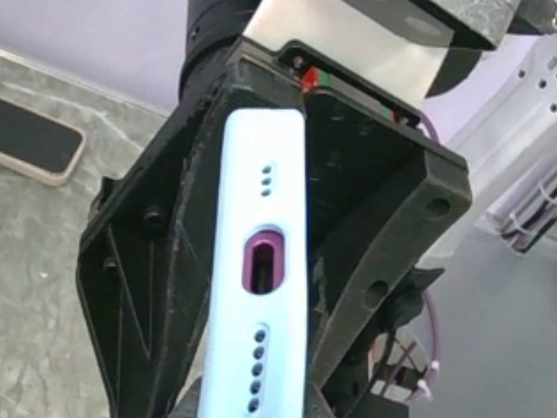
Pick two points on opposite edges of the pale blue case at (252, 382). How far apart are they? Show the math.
Actual span ≈ 1.2 cm
Endpoints: (203, 379), (303, 387)
Apparent span = √((303 − 203)² + (387 − 379)²) = 100 px
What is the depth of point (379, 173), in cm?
23.0
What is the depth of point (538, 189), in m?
0.91
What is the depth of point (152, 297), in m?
0.23
